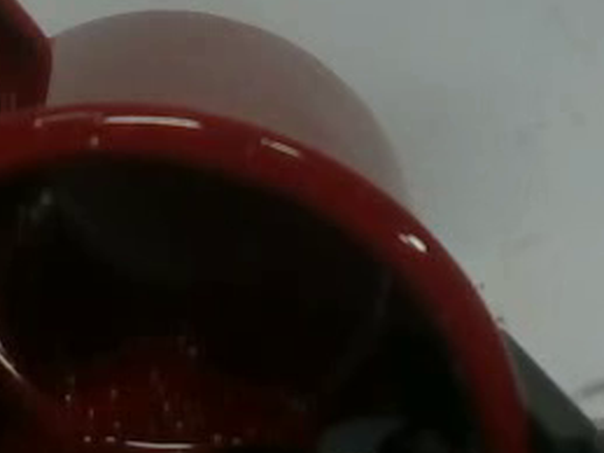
How far is point [598, 10] from me, looking through this camera? Use inches. No need to be exact. Answer in JSON.
Answer:
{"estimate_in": 10}
How far is point [178, 360] from me, looking through this camera? Use inches. No need to be exact. Answer in JSON.
Answer:
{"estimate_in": 9}
How far is point [152, 124] from me, looking through this camera? Use inches. No need to be exact. Answer in JSON.
Answer:
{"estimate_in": 5}
How far is point [236, 134] from me, looking through this camera? Use inches. No need to be exact. Answer in JSON.
Answer:
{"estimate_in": 5}
How far is point [546, 321] from me, looking through this camera? Use inches. No need to be exact. Answer in JSON.
Answer:
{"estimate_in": 11}
How far is point [514, 73] from me, looking through this camera? Use inches. No need to be exact. Answer in JSON.
Answer:
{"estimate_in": 10}
In this picture, how far from the camera is point [453, 38]? Use inches. No need to be exact. Answer in JSON.
Answer:
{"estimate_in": 10}
